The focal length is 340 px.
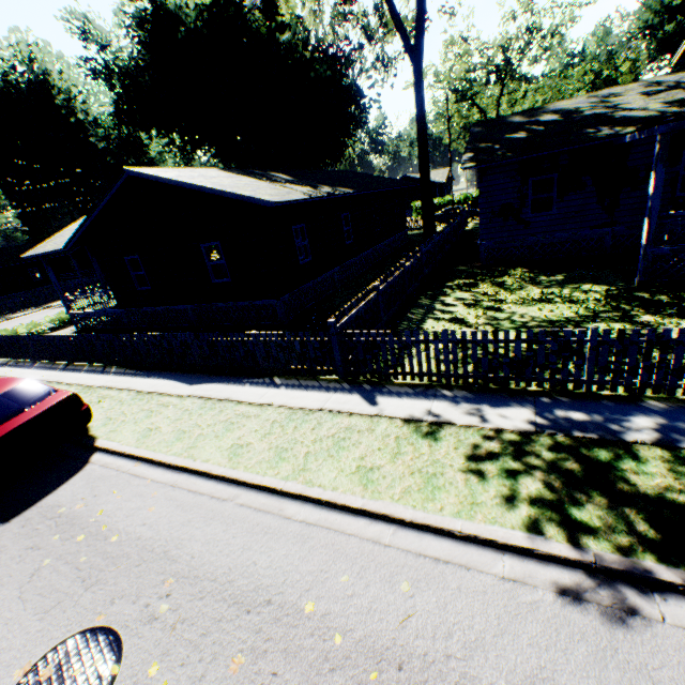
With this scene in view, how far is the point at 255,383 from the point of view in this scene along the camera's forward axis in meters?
9.04

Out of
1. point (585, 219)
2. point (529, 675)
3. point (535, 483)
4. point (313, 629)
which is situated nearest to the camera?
point (529, 675)

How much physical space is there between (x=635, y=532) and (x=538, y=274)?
12196mm

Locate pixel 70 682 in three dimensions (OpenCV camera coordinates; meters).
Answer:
(-2.81, 3.51, 3.54)

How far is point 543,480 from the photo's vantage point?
466cm

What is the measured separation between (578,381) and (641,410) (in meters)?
0.99

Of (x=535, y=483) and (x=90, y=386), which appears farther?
(x=90, y=386)

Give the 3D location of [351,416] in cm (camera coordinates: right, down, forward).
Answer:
(18, 149, 684)

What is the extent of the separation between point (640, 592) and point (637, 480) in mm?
1496

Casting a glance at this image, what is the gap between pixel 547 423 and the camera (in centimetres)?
568

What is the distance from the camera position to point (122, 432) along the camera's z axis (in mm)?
7883

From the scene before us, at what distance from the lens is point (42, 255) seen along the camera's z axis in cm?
1795

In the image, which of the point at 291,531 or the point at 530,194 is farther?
the point at 530,194

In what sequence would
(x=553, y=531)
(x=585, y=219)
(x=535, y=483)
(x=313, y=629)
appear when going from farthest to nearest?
(x=585, y=219), (x=535, y=483), (x=553, y=531), (x=313, y=629)

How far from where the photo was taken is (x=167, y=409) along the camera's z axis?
856 cm

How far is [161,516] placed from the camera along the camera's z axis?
214 inches

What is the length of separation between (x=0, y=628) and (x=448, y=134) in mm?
41750

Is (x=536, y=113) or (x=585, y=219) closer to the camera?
(x=585, y=219)

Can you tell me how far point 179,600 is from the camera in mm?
4125

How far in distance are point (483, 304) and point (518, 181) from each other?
23.9ft

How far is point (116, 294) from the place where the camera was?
57.4 feet

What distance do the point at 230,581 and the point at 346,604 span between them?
1504mm

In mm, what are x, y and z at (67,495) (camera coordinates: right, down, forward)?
(-5091, 2828, 6352)
